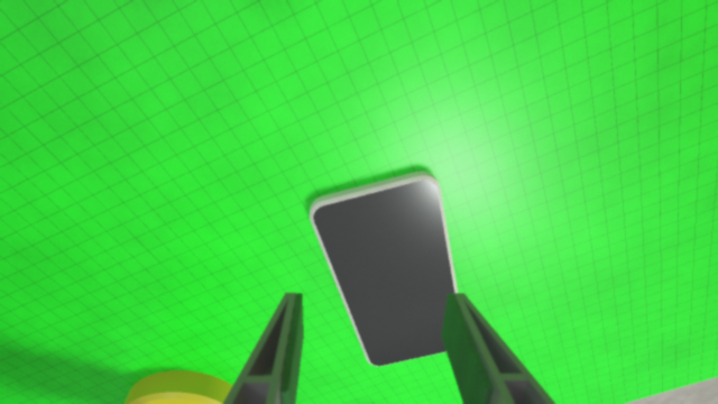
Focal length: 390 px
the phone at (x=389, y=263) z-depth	23.8cm
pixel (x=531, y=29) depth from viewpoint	17.8cm
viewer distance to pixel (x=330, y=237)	22.4cm
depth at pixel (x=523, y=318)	28.6cm
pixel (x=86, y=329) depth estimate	26.1cm
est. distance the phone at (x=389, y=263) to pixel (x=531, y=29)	14.4cm
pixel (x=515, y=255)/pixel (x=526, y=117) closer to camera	pixel (x=526, y=117)
